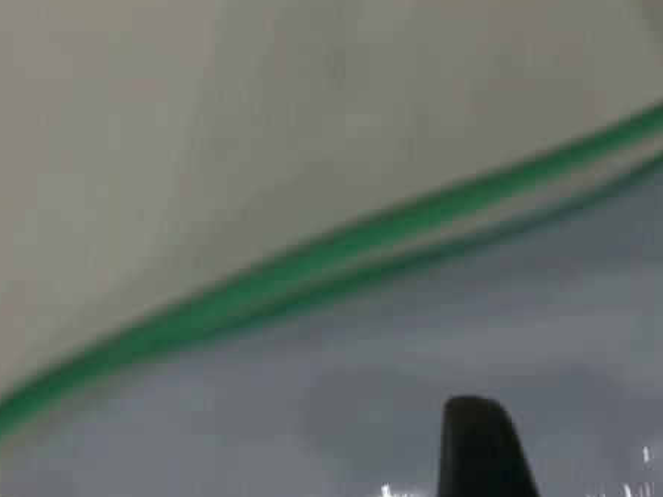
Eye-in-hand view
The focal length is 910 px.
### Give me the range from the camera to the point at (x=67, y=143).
Roughly 13.0 in.

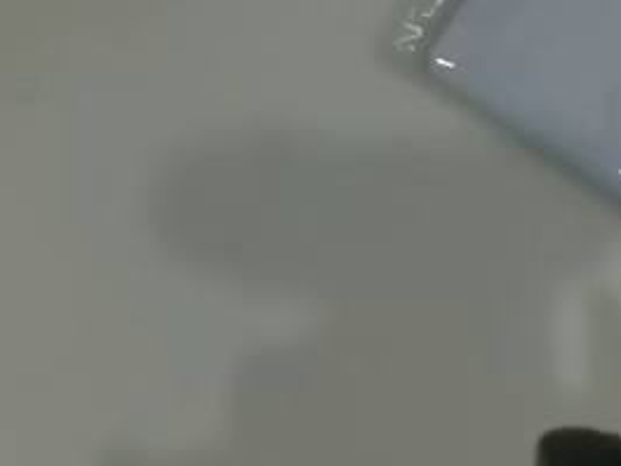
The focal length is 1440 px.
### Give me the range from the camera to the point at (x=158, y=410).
Roughly 12.8 in.

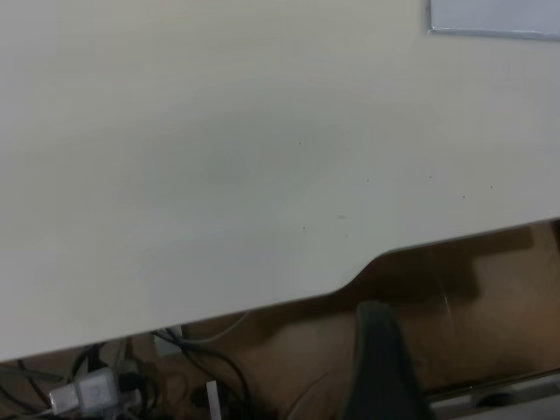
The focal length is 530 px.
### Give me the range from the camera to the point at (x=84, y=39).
Roughly 19.3 in.

